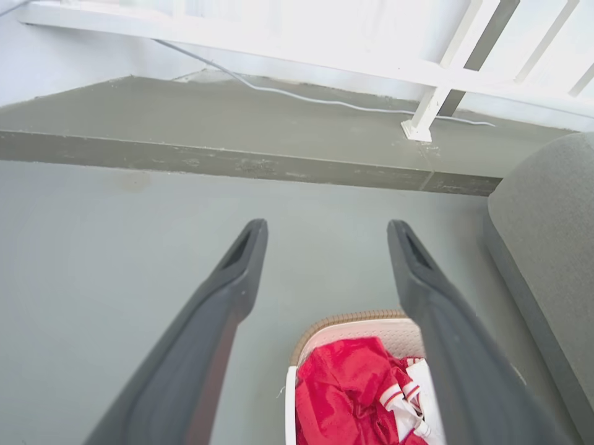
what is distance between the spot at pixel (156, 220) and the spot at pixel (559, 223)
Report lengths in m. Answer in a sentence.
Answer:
The distance of the spot at pixel (156, 220) from the spot at pixel (559, 223) is about 0.711m.
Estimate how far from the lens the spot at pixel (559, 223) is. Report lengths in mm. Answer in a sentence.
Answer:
The spot at pixel (559, 223) lies at roughly 459mm from the camera.
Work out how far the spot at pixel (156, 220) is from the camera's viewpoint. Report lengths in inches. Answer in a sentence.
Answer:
Measured from the camera, the spot at pixel (156, 220) is 23.5in away.
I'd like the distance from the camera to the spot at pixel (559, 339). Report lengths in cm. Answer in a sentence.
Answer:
Looking through the camera, the spot at pixel (559, 339) is about 45.4cm away.
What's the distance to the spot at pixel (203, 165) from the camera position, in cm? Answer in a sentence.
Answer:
The distance from the camera to the spot at pixel (203, 165) is 66.6cm.
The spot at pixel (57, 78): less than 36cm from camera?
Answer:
no
